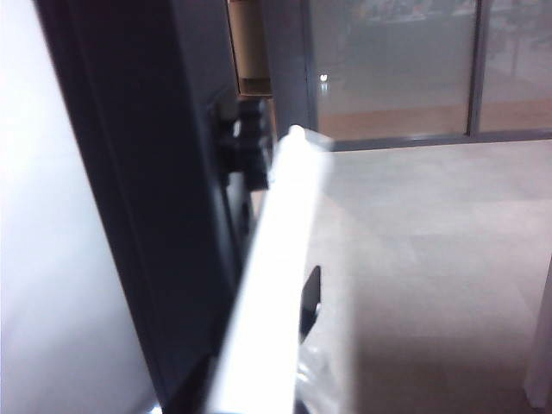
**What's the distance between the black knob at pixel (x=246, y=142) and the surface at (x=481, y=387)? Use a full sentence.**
The Euclidean distance from the black knob at pixel (x=246, y=142) to the surface at (x=481, y=387) measures 1275mm.

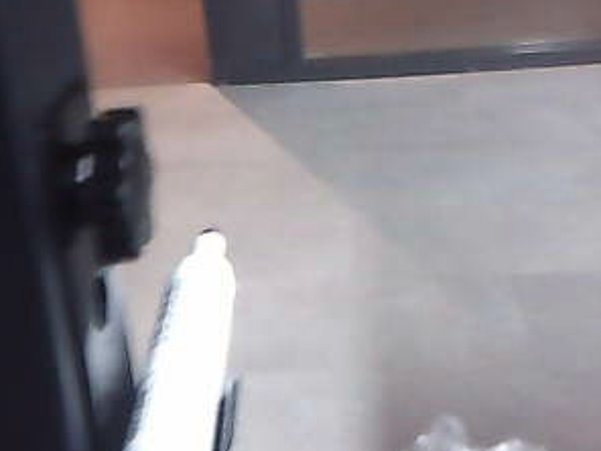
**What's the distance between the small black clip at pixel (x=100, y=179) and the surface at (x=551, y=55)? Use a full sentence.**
The Euclidean distance from the small black clip at pixel (x=100, y=179) to the surface at (x=551, y=55) measures 2986mm.

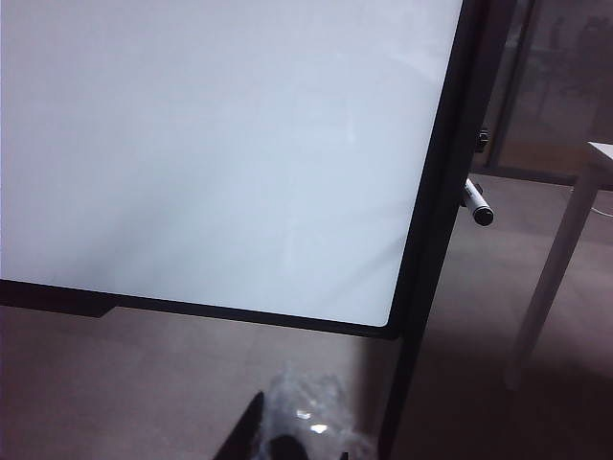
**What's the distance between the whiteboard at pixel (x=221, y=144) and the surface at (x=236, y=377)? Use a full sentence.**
The Euclidean distance from the whiteboard at pixel (x=221, y=144) to the surface at (x=236, y=377) measures 1098mm.

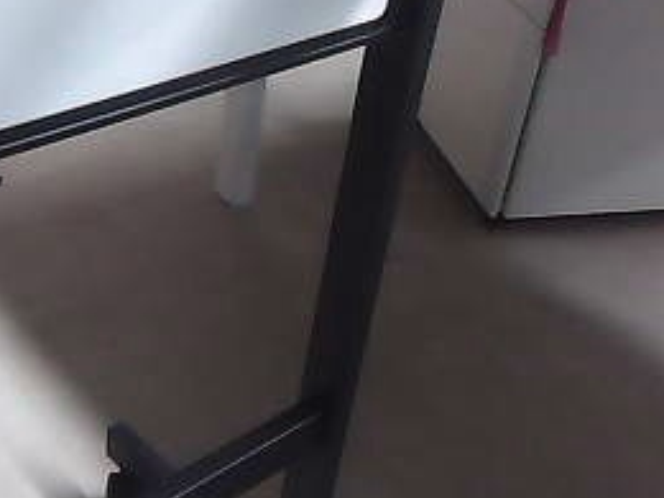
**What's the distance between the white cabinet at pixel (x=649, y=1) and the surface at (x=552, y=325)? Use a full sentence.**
The Euclidean distance from the white cabinet at pixel (x=649, y=1) to the surface at (x=552, y=325) measures 470mm.

